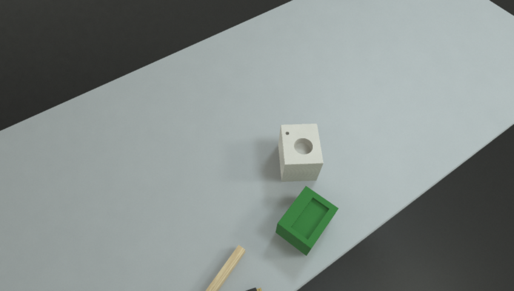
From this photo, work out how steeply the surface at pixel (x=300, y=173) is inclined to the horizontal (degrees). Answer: Approximately 90 deg
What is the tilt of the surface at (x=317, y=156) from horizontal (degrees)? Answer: Approximately 0 deg
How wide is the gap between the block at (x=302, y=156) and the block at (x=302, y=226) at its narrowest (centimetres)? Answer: Approximately 2.9cm
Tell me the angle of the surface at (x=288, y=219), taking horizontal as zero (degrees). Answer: Approximately 0 deg
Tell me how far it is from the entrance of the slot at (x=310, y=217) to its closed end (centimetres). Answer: Approximately 0.6cm
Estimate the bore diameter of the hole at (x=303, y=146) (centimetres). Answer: Approximately 3.0cm
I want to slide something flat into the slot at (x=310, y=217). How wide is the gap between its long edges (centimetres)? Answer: Approximately 3.0cm
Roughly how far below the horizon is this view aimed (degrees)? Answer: Approximately 60 deg
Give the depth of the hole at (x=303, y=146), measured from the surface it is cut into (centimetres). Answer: Approximately 1.6cm
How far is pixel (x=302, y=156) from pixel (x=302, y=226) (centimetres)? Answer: Approximately 10.7cm
